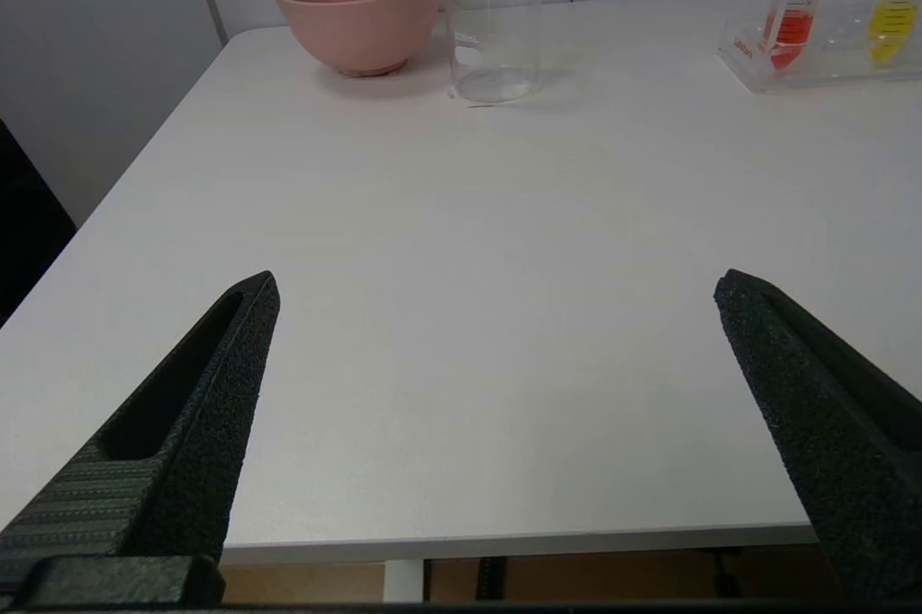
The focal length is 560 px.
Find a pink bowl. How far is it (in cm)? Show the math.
Pixel: (362, 35)
Edges: (296, 38), (428, 38)
Size in pixels = 428 - 296 = 132 px
Actual size ~ 11.5 cm
Distance = focal length * actual size / size in pixels = 560 * 11.5 / 132 = 48.8 cm
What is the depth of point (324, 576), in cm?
22.7
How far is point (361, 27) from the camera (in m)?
0.456
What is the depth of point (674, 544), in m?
0.206
